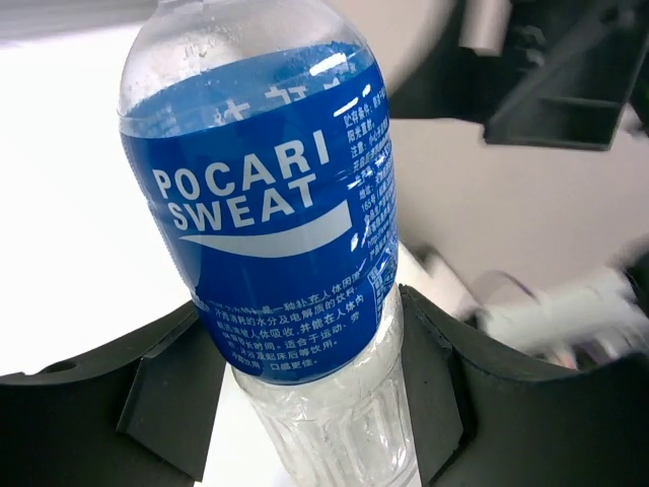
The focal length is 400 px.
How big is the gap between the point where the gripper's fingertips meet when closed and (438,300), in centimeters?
76.3

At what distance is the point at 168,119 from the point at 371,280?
0.055 m

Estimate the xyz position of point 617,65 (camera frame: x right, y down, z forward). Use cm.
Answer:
(14.4, -8.9, 19.7)

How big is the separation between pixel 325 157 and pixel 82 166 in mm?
503

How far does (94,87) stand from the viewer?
536 mm

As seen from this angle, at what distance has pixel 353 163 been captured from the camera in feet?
0.258

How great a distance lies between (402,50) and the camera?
0.733 metres

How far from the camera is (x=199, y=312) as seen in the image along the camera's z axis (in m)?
0.101

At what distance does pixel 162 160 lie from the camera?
0.239ft

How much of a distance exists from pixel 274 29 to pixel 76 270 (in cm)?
43.5

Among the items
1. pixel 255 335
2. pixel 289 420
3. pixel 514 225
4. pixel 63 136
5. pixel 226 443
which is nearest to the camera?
pixel 255 335

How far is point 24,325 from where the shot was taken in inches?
14.51

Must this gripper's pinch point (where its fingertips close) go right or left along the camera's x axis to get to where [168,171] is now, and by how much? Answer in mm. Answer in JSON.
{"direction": "left", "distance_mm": 23}

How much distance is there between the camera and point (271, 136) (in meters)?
0.070

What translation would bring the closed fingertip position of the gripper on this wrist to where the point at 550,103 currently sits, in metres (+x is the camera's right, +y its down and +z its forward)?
(0.118, -0.089, 0.049)

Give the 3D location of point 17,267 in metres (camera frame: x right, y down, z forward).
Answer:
(-0.304, 0.023, 0.385)

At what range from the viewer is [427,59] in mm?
270

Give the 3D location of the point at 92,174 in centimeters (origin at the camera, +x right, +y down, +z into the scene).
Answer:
(-28.7, -8.5, 47.9)

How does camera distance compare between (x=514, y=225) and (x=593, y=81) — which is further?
(x=514, y=225)

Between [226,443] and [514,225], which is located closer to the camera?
[226,443]

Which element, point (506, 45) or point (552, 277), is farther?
point (552, 277)

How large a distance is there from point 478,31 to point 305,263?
257 millimetres

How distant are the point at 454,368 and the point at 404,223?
2.868 feet

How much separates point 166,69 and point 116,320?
1.363 ft

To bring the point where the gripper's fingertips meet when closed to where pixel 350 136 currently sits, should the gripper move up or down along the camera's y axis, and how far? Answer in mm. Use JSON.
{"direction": "up", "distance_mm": 39}

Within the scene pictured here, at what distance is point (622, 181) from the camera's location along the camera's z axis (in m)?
0.707

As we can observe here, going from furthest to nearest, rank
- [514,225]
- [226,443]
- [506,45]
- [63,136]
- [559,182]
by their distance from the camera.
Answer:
[514,225], [559,182], [63,136], [226,443], [506,45]
